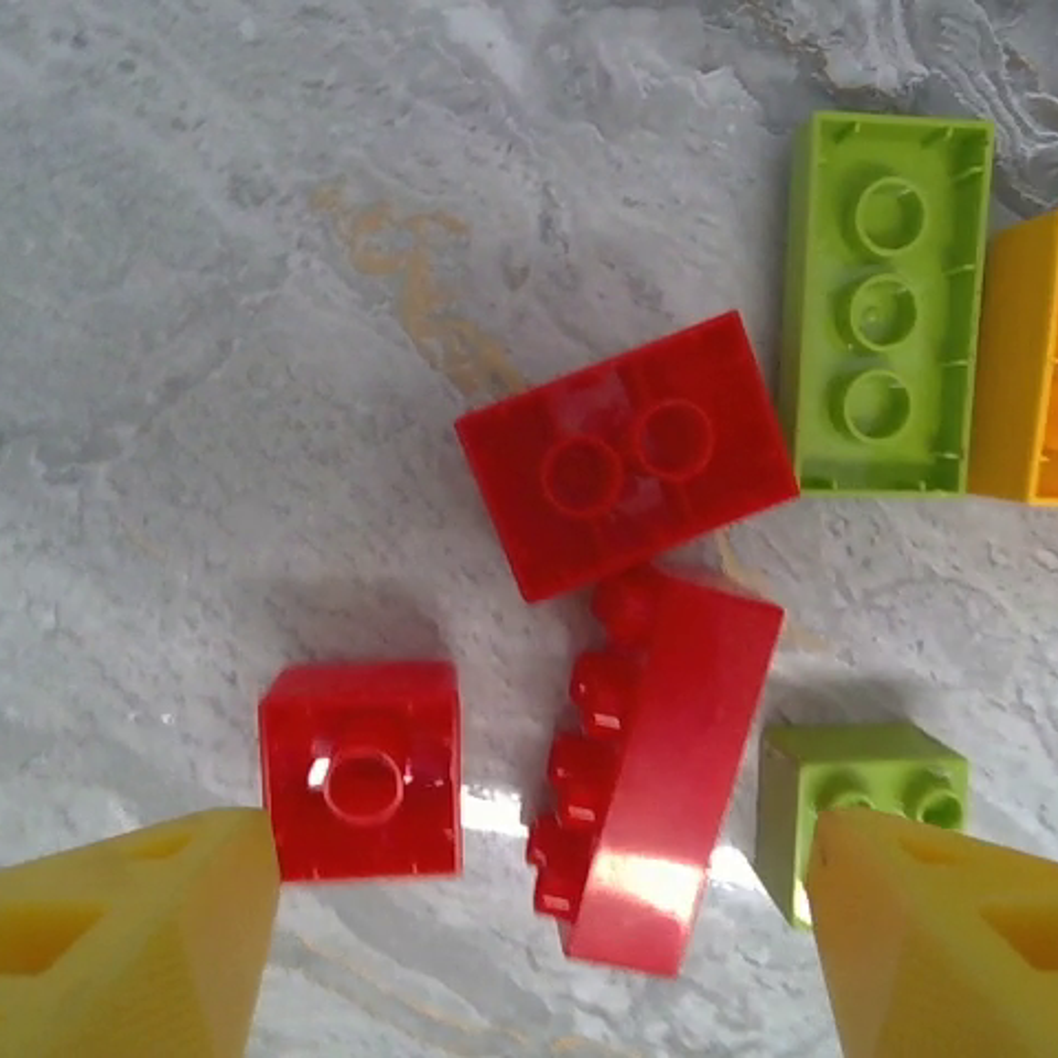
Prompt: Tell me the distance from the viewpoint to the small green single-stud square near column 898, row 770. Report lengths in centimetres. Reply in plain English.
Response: The camera is separated from the small green single-stud square near column 898, row 770 by 15.1 centimetres.

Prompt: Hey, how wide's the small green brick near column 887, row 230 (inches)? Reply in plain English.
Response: The estimated width of the small green brick near column 887, row 230 is 1.3 inches.

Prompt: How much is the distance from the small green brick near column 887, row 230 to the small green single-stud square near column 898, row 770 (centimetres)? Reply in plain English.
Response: Measured point to point, the small green brick near column 887, row 230 and the small green single-stud square near column 898, row 770 are 9.4 centimetres apart.

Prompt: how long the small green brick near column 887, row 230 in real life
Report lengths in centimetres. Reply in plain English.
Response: The object referred to as the small green brick near column 887, row 230 is roughly 6.3 centimetres long.

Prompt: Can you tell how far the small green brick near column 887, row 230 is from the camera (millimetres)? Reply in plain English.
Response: The small green brick near column 887, row 230 is at a depth of 146 millimetres.

